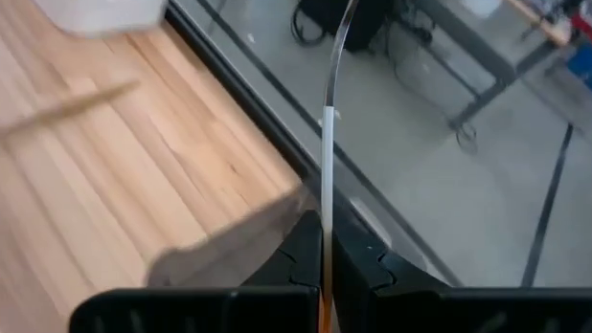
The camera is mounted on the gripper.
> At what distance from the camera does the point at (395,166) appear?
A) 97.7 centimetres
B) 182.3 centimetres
B)
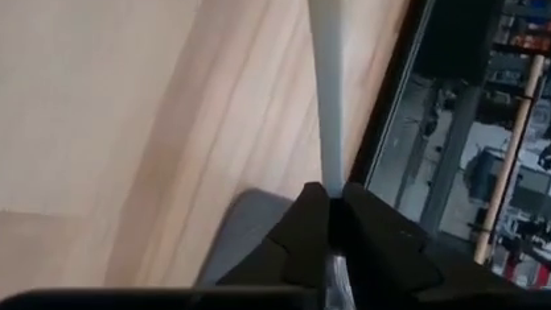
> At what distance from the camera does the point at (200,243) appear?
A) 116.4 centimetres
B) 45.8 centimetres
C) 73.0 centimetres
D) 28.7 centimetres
D)
